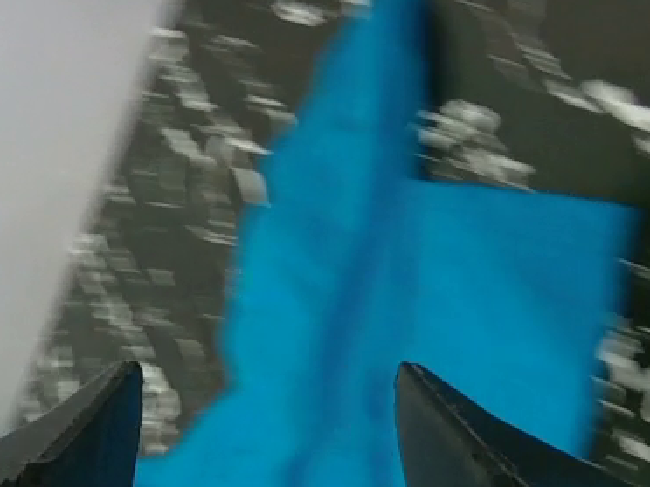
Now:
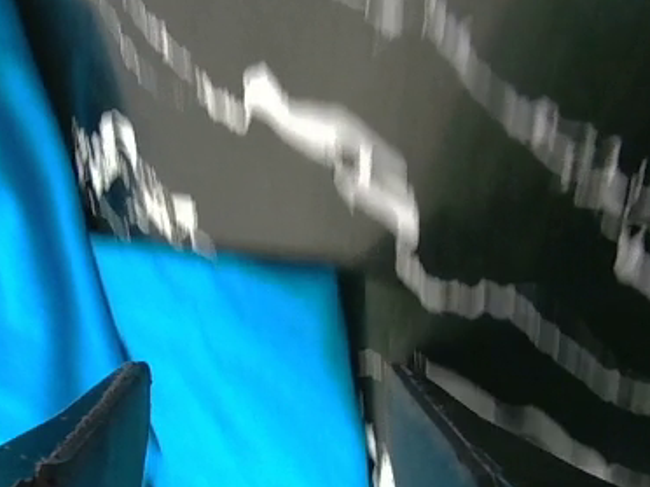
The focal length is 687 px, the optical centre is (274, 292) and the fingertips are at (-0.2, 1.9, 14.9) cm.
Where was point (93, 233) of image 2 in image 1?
[423, 173]
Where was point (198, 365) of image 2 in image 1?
[477, 269]
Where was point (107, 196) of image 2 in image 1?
[448, 154]
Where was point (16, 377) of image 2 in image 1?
[329, 256]
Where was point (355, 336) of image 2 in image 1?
[635, 253]
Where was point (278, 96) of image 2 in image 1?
[632, 103]
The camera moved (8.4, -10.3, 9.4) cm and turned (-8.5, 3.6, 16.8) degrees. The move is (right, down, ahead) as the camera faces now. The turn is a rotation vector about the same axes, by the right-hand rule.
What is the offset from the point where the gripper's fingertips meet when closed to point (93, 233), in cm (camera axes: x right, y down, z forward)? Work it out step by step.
Same point in image 1: (423, 173)
Lens distortion: small
Without the rotation = (423, 173) rotated by (8.5, -3.6, -16.8) degrees = (327, 34)
Disparity in x = 327 - 93 = 234 px
Pixels from centre = 327 - 274 = 53 px
Depth = (focal length · move right - pixels from centre · move ahead) / disparity = (687 · 8.4 - 53 · 9.4) / 234 = (5770.8 - 498.2) / 234 = 5272.6 / 234 = 22.5 cm
Right of the camera = (x - centre x) · depth / focal length = (93 - 274) · 22.5 / 687 = -5.9 cm
Down from the camera = (y - centre y) · depth / focal length = (233 - 292) · 22.5 / 687 = -1.9 cm
Offset = (right, down, depth) - fingertips = (-5.9, -1.9, 22.5) - (-0.2, 1.9, 14.9) = (-5.7, -3.8, 7.6) cm
Between the fingers? no
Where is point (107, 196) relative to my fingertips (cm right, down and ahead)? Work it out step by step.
Same point in image 1: (448, 154)
Lens distortion: small
Without the rotation = (448, 154) rotated by (8.5, -3.6, -16.8) degrees = (346, 7)
Disparity in x = 346 - 107 = 239 px
Pixels from centre = 346 - 274 = 72 px
Depth = (focal length · move right - pixels from centre · move ahead) / disparity = (687 · 8.4 - 72 · 9.4) / 239 = (5770.8 - 676.8) / 239 = 5094 / 239 = 21.3 cm
Right of the camera = (x - centre x) · depth / focal length = (107 - 274) · 21.3 / 687 = -5.2 cm
Down from the camera = (y - centre y) · depth / focal length = (196 - 292) · 21.3 / 687 = -3.0 cm
Offset = (right, down, depth) - fingertips = (-5.2, -3.0, 21.3) - (-0.2, 1.9, 14.9) = (-5.0, -4.9, 6.4) cm
Between the fingers? no
